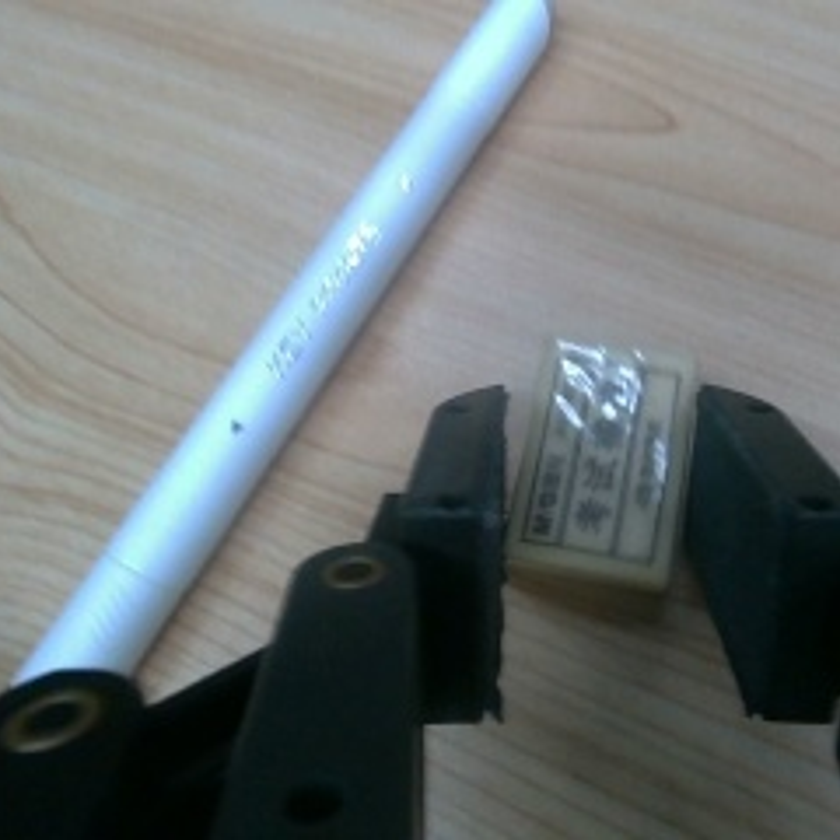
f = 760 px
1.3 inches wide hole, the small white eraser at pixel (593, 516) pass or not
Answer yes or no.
yes
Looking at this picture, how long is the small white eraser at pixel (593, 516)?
1.2 inches
